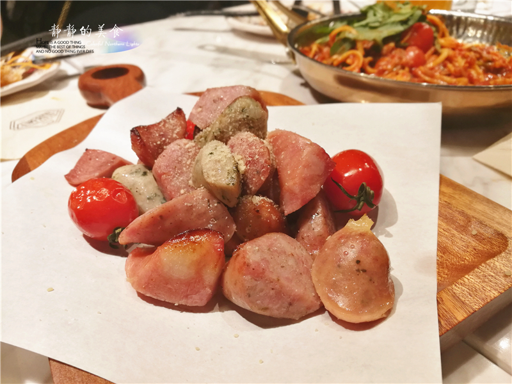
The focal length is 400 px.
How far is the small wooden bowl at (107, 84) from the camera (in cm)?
38.0
